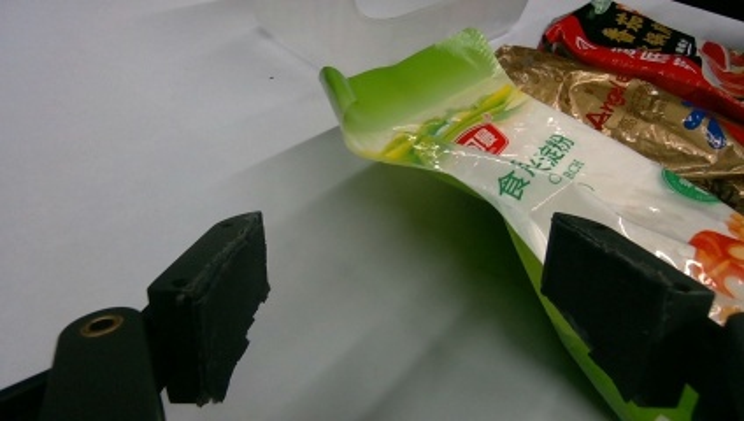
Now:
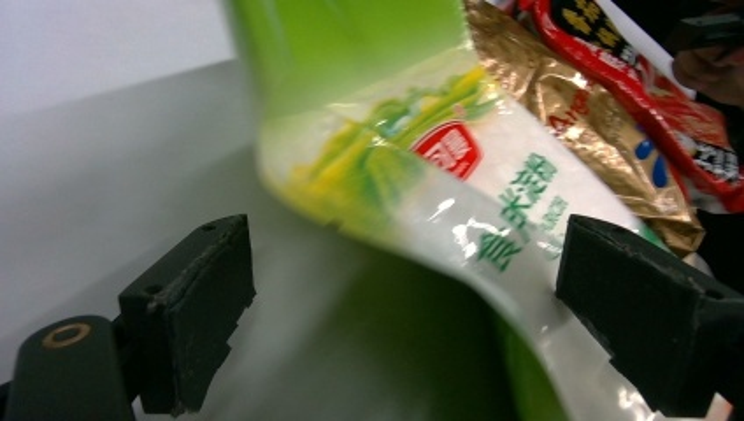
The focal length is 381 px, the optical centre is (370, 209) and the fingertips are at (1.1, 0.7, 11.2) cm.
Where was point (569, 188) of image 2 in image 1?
[586, 153]
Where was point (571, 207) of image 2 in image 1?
[587, 166]
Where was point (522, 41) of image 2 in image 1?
[549, 65]
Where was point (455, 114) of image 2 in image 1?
[484, 119]
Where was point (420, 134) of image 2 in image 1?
[456, 134]
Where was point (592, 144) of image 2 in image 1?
[633, 127]
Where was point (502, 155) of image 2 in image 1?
[526, 139]
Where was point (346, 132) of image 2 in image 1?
[400, 137]
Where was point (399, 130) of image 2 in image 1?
[440, 134]
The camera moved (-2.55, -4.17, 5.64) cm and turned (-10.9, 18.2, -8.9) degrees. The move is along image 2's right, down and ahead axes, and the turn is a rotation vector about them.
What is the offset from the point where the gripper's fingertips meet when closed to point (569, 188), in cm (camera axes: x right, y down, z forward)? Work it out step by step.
Same point in image 1: (586, 153)
Lens distortion: small
Without the rotation = (586, 153) rotated by (10.9, -18.2, 8.9) degrees = (462, 110)
Parallax in x = 462 − 569 = -107 px
Pixels from centre = 462 − 370 = 92 px
Depth = (focal length × move right − pixels from centre × move ahead) / parallax = (381 × (-2.55) − 92 × 5.64) / (-107) = (-971.55 − 518.88) / (-107) = -1490.43 / (-107) = 13.9 cm
Right of the camera = (x − centre x) × depth / focal length = (569 − 370) × 13.9 / 381 = 7.3 cm
Down from the camera = (y − centre y) × depth / focal length = (188 − 209) × 13.9 / 381 = -0.8 cm
Offset = (right, down, depth) − fingertips = (7.3, -0.8, 13.9) − (1.1, 0.7, 11.2) = (6.2, -1.5, 2.7) cm
Is that point where the fingertips would close? no
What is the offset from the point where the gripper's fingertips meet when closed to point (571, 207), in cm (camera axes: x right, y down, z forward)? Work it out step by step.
Same point in image 1: (587, 166)
Lens distortion: small
Without the rotation = (587, 166) rotated by (10.9, -18.2, 8.9) degrees = (460, 122)
Parallax in x = 460 − 571 = -111 px
Pixels from centre = 460 − 370 = 90 px
Depth = (focal length × move right − pixels from centre × move ahead) / parallax = (381 × (-2.55) − 90 × 5.64) / (-111) = (-971.55 − 507.6) / (-111) = -1479.15 / (-111) = 13.3 cm
Right of the camera = (x − centre x) × depth / focal length = (571 − 370) × 13.3 / 381 = 7.0 cm
Down from the camera = (y − centre y) × depth / focal length = (207 − 209) × 13.3 / 381 = -0.1 cm
Offset = (right, down, depth) − fingertips = (7.0, -0.1, 13.3) − (1.1, 0.7, 11.2) = (5.9, -0.8, 2.1) cm
Is that point where the fingertips would close? no
